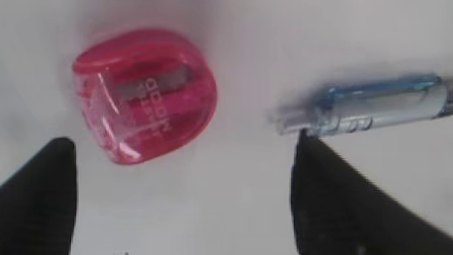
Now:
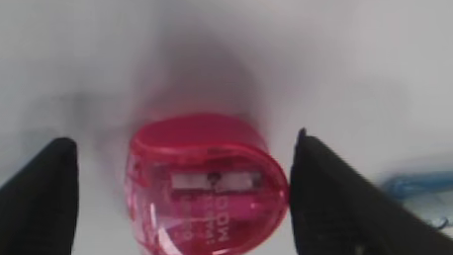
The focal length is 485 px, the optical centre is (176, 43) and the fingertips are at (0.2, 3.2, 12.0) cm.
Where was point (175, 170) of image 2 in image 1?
[118, 78]
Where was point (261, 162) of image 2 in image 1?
[191, 62]
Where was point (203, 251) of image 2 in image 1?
[153, 144]
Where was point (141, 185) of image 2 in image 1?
[93, 98]
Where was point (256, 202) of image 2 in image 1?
[191, 93]
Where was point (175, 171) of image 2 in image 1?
[118, 78]
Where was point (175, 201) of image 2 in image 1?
[122, 105]
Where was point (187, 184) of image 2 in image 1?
[129, 90]
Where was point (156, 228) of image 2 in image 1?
[111, 132]
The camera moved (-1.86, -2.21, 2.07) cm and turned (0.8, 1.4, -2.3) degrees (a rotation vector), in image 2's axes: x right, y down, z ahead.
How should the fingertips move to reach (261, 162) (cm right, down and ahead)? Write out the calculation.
Match in image 1: (191, 62)
Lens distortion: small
With the camera's turn undone = (191, 62) rotated by (-0.8, -1.4, 2.3) degrees = (178, 69)
Shift in y = 69 - 162 = -93 px
Pixels from centre = 69 - 43 = 26 px
Depth = (focal length * move down - pixels from centre * move ahead) / shift = (485 * (-2.21) - 26 * 2.07) / (-93) = (-1071.85 - 53.82) / (-93) = -1125.67 / (-93) = 12.1 cm
Right of the camera = (x - centre x) * depth / focal length = (261 - 176) * 12.1 / 485 = 2.1 cm
Down from the camera = (y - centre y) * depth / focal length = (162 - 43) * 12.1 / 485 = 3.0 cm
From the fingertips = (right, down, depth) - fingertips = (2.1, 3.0, 12.1) - (0.2, 3.2, 12.0) = (1.9, -0.2, 0.1) cm
Between the fingers? yes
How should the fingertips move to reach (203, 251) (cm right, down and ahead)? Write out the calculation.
Match in image 1: (153, 144)
Lens distortion: small
With the camera's turn undone = (153, 144) rotated by (-0.8, -1.4, 2.3) degrees = (137, 150)
Shift in y = 150 - 251 = -101 px
Pixels from centre = 150 - 43 = 107 px
Depth = (focal length * move down - pixels from centre * move ahead) / shift = (485 * (-2.21) - 107 * 2.07) / (-101) = (-1071.85 - 221.49) / (-101) = -1293.34 / (-101) = 12.8 cm
Right of the camera = (x - centre x) * depth / focal length = (203 - 176) * 12.8 / 485 = 0.7 cm
Down from the camera = (y - centre y) * depth / focal length = (251 - 43) * 12.8 / 485 = 5.5 cm
From the fingertips = (right, down, depth) - fingertips = (0.7, 5.5, 12.8) - (0.2, 3.2, 12.0) = (0.5, 2.3, 0.8) cm
Between the fingers? no
